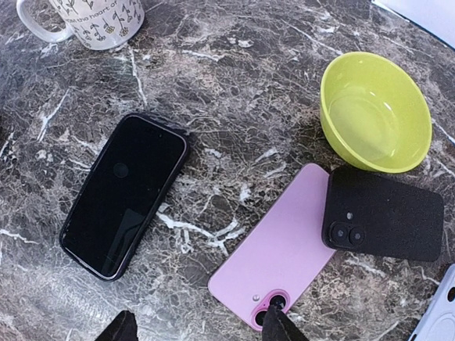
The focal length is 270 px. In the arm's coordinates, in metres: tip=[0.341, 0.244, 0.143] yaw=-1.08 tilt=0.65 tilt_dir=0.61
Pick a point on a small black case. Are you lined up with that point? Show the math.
Small black case: at (376, 215)
Spot straight below the gripper: (214, 279)
Gap right in the picture ~ 0.147 m
Gap up in the picture ~ 0.048 m
Picture right, in the arm's axes = (cos(yaw), sin(yaw)) = (cos(-1.08), sin(-1.08)) = (0.471, -0.882)
Picture up, in the arm's axes = (-sin(yaw), cos(yaw)) = (0.882, 0.471)
Move = gap right * picture right + gap up * picture up = 0.147 * (0.471, -0.882) + 0.048 * (0.882, 0.471) = (0.112, -0.107) m
Target = tip + move = (0.341, 0.244) + (0.112, -0.107) = (0.453, 0.137) m
Length of the move = sqrt(0.112**2 + (-0.107)**2) = 0.155 m
Lined up (within 0.02 m)? 0.155 >= 0.02, so no
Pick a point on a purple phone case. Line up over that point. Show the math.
Purple phone case: at (282, 254)
Spot straight below the gripper: (214, 279)
Gap right in the picture ~ 0.057 m
Gap up in the picture ~ 0.020 m
Picture right, in the arm's axes = (cos(yaw), sin(yaw)) = (cos(-1.08), sin(-1.08)) = (0.471, -0.882)
Picture up, in the arm's axes = (-sin(yaw), cos(yaw)) = (0.882, 0.471)
Move = gap right * picture right + gap up * picture up = 0.057 * (0.471, -0.882) + 0.020 * (0.882, 0.471) = (0.044, -0.041) m
Target = tip + move = (0.341, 0.244) + (0.044, -0.041) = (0.385, 0.203) m
Length of the move = sqrt(0.044**2 + (-0.041)**2) = 0.060 m
Lined up already (within 0.02 m)? 0.060 >= 0.02, so no
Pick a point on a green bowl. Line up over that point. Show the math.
Green bowl: at (374, 113)
Spot straight below the gripper: (214, 279)
Gap right in the picture ~ 0.161 m
Gap up in the picture ~ 0.147 m
Picture right, in the arm's axes = (cos(yaw), sin(yaw)) = (cos(-1.08), sin(-1.08)) = (0.471, -0.882)
Picture up, in the arm's axes = (-sin(yaw), cos(yaw)) = (0.882, 0.471)
Move = gap right * picture right + gap up * picture up = 0.161 * (0.471, -0.882) + 0.147 * (0.882, 0.471) = (0.205, -0.073) m
Target = tip + move = (0.341, 0.244) + (0.205, -0.073) = (0.546, 0.171) m
Length of the move = sqrt(0.205**2 + (-0.073)**2) = 0.218 m
Lined up already (within 0.02 m)? 0.218 >= 0.02, so no
